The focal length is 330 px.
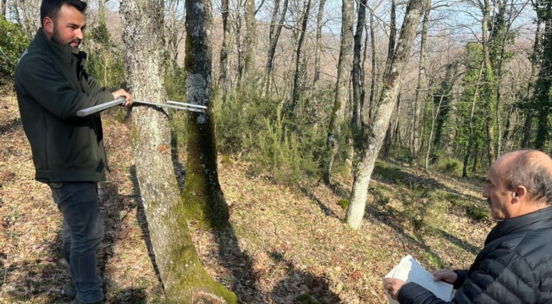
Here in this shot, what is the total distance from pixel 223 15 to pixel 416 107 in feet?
45.8

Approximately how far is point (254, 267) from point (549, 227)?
356cm

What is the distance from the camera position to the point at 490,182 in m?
1.81

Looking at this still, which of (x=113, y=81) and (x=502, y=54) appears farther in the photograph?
(x=502, y=54)

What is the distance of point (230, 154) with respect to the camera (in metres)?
9.58

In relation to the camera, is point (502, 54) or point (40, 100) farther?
point (502, 54)

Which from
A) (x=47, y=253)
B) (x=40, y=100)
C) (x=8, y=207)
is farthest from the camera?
(x=8, y=207)

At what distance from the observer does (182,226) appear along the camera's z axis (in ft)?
9.86

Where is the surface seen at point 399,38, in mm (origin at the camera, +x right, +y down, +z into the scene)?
(2464, -2250, 6605)

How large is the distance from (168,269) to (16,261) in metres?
1.80

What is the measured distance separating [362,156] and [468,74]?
27330 mm

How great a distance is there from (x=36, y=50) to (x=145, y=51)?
0.71 metres

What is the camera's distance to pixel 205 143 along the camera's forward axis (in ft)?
16.8

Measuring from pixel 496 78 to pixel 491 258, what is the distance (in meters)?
23.8

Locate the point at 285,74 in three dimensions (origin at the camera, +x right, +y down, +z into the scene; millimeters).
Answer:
(993, -8070, 34594)

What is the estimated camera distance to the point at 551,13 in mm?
16438

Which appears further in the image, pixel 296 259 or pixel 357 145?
pixel 357 145

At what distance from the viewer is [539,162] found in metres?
1.66

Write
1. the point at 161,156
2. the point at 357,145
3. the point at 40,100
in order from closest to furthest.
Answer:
the point at 40,100 < the point at 161,156 < the point at 357,145

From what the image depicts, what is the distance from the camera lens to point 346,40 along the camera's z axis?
33.6ft

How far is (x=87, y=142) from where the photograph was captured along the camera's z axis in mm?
2473

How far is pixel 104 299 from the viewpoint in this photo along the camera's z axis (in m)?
3.05

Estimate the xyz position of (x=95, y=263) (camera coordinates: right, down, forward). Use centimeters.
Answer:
(-145, 89, 266)
